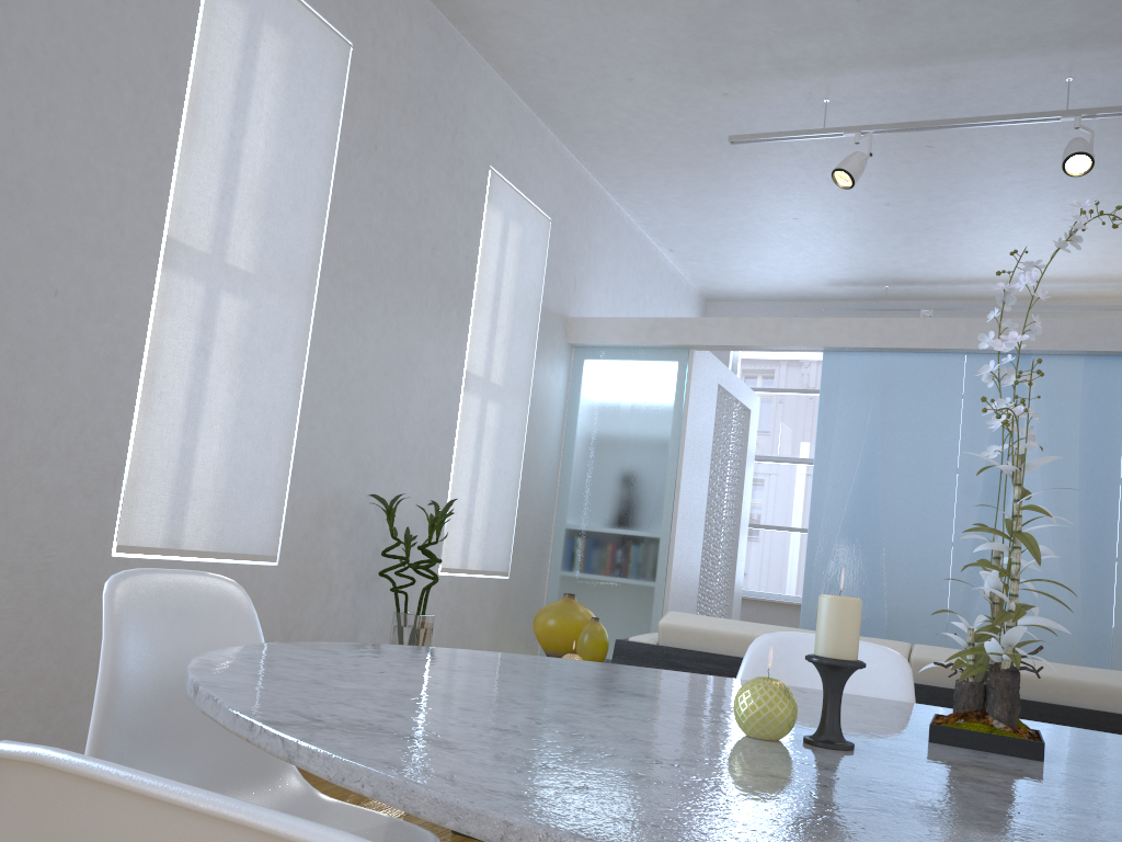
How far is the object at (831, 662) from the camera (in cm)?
97.0
